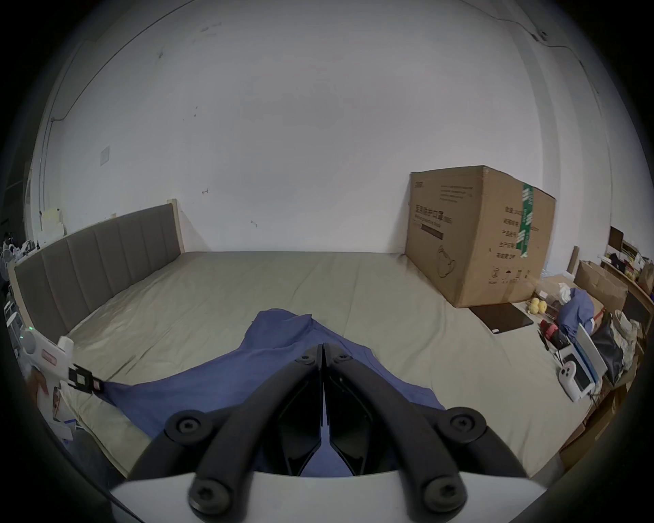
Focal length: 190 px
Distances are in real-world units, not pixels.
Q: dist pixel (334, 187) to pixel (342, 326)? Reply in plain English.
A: It's about 77 cm.
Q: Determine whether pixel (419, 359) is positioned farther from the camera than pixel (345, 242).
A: No
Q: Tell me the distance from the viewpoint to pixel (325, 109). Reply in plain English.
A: Maybe 85 cm.
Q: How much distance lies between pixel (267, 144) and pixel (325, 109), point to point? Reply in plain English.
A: Around 38 cm.
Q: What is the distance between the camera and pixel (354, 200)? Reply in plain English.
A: About 105 cm from the camera.
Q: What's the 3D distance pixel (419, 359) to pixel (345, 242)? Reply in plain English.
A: Straight line: 83 cm.
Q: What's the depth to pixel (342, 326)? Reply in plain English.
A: Depth: 52 cm.
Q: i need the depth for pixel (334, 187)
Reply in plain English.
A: It's roughly 102 cm from the lens.
